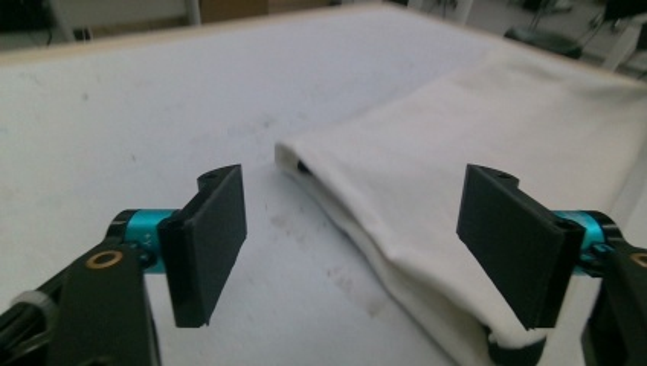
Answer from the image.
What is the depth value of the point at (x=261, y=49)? 15.0 inches
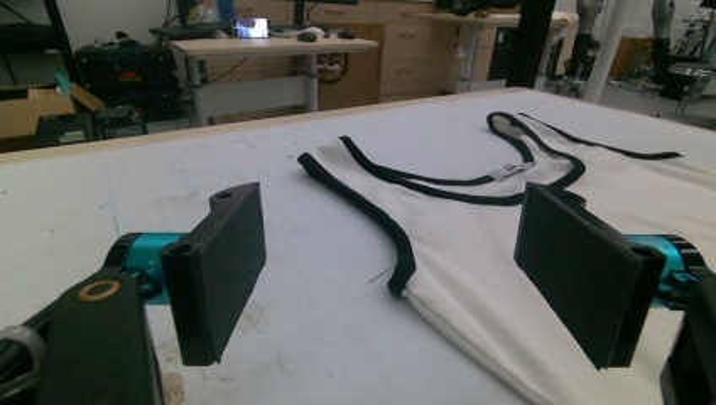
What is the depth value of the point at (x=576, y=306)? 3.3 inches
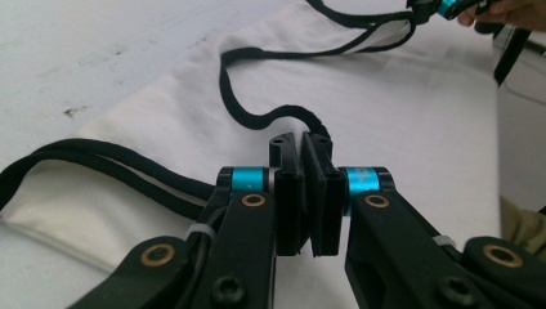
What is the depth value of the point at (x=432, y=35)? 14.0 inches
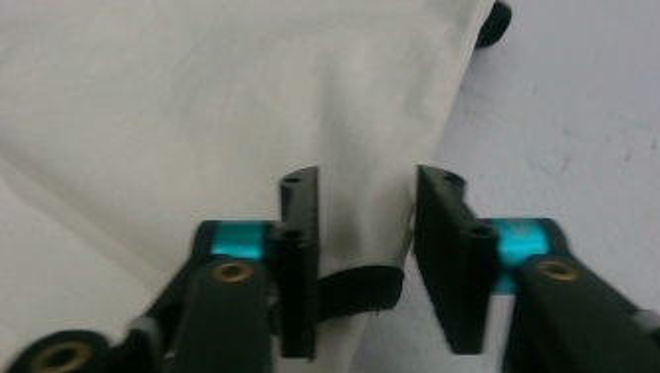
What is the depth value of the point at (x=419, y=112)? 5.4 inches
